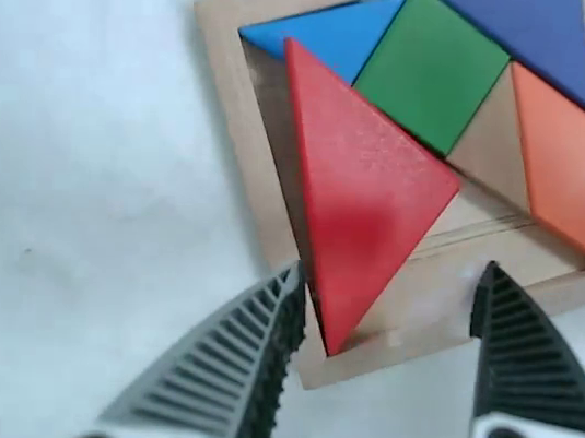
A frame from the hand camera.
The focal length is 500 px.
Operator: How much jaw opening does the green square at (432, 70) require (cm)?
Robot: 3.2 cm
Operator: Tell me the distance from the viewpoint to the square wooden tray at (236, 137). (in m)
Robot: 0.135 m
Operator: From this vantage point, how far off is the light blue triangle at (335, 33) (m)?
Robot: 0.129 m
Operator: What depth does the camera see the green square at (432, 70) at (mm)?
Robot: 133 mm
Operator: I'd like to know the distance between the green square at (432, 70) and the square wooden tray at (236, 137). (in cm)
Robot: 5.5 cm
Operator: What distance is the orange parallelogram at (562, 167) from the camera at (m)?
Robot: 0.142 m
